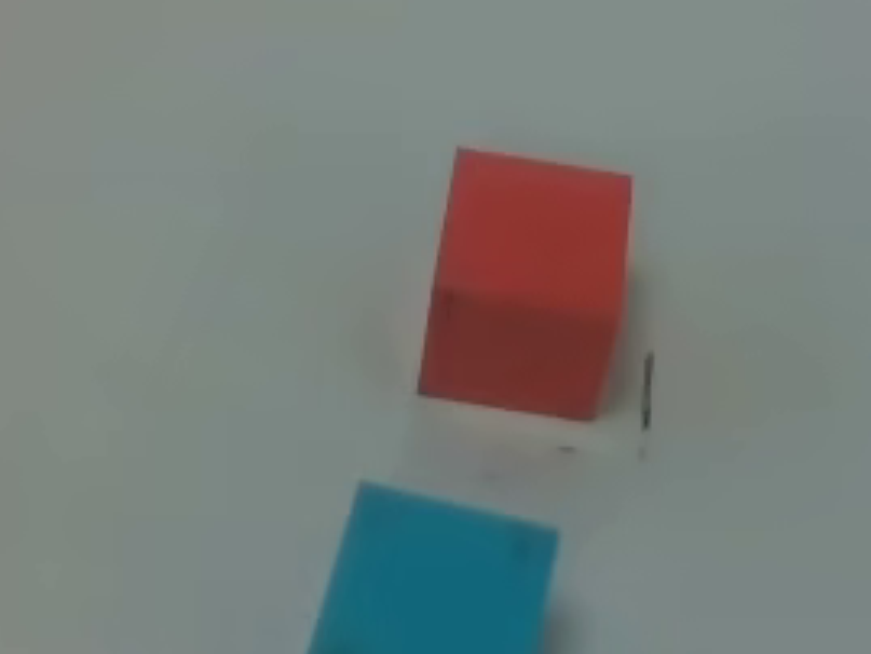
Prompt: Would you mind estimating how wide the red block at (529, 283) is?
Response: From the image, the width of the red block at (529, 283) is estimated at 3.9 cm.

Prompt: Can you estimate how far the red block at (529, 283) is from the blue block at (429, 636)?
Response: Between the blue block at (429, 636) and the red block at (529, 283), the distance is 8.4 cm.

